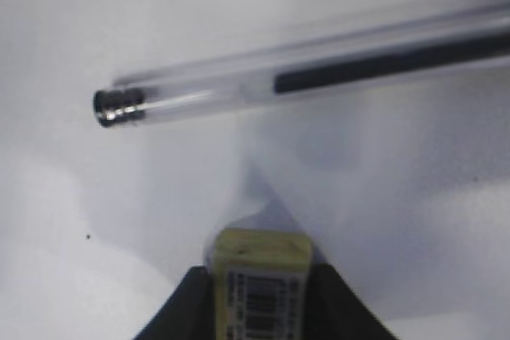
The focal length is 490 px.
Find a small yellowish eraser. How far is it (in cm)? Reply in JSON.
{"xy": [258, 265], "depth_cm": 10.5}
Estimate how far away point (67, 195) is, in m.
0.119
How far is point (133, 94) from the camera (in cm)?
10.2
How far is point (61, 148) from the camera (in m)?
0.114
